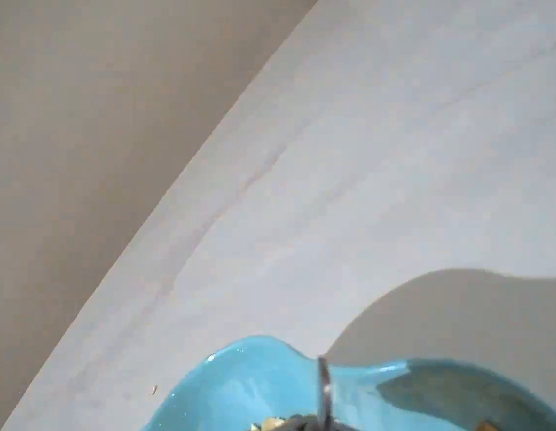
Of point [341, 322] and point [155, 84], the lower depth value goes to point [341, 322].
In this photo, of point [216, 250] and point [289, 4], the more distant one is point [289, 4].
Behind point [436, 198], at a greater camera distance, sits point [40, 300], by 61.5 cm.
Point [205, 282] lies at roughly 40.9 cm from the camera.
